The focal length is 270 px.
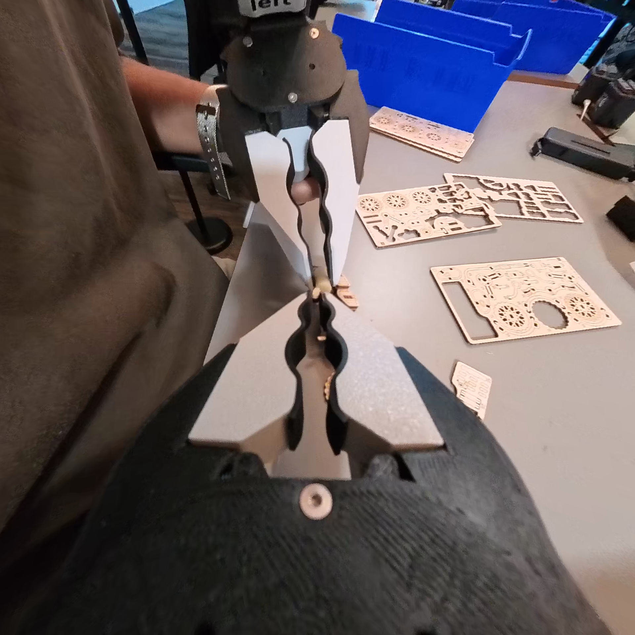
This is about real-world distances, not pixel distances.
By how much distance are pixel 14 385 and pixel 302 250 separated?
15.0cm

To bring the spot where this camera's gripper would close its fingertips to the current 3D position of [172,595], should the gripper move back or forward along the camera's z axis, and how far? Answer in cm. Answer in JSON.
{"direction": "back", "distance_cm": 11.3}

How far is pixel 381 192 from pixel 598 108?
0.570 m

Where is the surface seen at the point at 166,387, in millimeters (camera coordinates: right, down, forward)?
(-109, 51, 194)

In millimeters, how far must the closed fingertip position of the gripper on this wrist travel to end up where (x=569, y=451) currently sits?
218

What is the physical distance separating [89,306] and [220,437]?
153 mm

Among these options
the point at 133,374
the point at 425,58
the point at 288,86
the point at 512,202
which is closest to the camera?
the point at 288,86

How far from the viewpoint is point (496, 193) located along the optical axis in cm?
36.3

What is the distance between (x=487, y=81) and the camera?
15.34 inches

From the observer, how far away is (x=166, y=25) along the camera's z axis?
2931 mm

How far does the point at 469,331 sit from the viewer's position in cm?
24.2

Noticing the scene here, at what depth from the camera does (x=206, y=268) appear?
265 mm

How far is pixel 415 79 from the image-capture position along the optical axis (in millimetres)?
428

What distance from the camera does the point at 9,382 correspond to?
4.52 inches

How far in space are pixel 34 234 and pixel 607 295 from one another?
1.548 feet

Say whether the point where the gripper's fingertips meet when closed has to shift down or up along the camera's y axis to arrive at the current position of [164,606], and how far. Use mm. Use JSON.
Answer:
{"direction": "down", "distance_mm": 56}

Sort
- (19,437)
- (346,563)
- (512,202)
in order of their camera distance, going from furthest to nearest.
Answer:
1. (512,202)
2. (19,437)
3. (346,563)

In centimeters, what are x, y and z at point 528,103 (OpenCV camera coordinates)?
(44.6, -45.3, 56.3)

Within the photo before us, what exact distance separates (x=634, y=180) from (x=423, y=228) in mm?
391

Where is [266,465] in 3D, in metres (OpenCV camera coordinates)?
(-0.014, 0.042, 0.075)

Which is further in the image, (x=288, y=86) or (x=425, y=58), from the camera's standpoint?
(x=425, y=58)

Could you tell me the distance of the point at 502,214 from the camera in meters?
0.338

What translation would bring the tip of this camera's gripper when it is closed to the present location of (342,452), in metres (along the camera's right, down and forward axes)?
(0.017, 0.106, 0.028)

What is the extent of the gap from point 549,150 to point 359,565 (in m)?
0.625

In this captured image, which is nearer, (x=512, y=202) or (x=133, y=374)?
(x=133, y=374)

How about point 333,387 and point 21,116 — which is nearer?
point 333,387

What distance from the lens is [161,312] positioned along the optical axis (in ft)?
0.706
